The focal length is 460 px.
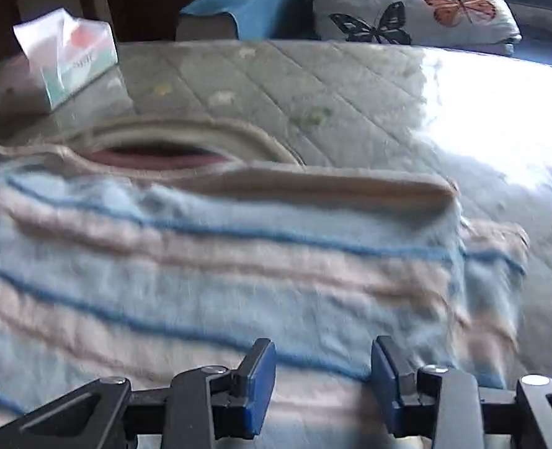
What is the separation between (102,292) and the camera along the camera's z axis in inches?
9.04

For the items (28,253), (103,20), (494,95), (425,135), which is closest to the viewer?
(28,253)

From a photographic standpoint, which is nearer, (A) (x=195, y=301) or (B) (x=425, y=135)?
(A) (x=195, y=301)

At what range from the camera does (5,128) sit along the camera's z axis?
434 mm

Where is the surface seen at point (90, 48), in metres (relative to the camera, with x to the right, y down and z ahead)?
(-0.214, -0.199, 0.468)

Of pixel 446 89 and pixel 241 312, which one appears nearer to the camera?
pixel 241 312

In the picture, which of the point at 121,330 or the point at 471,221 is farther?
the point at 471,221

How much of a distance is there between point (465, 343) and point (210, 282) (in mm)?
123

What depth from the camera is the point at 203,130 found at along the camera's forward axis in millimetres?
352

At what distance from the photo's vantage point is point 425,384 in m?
0.10

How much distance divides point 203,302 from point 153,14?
2545mm

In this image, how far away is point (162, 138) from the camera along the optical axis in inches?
13.94

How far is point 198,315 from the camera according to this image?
0.687 feet

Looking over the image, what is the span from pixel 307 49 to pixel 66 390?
0.40 m

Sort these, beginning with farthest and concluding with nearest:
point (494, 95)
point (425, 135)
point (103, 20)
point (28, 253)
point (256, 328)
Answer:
point (103, 20) > point (494, 95) > point (425, 135) > point (28, 253) > point (256, 328)

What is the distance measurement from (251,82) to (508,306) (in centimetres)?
30.8

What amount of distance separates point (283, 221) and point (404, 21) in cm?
120.8

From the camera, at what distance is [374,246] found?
22.3cm

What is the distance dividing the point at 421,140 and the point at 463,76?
0.423ft

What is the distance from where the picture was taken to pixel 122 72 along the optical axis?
492 millimetres

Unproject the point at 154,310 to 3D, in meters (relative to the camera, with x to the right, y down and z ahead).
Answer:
(-0.060, 0.041, 0.216)

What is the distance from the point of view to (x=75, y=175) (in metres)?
0.33

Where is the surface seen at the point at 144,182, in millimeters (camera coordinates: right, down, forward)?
(-90, -28, 304)
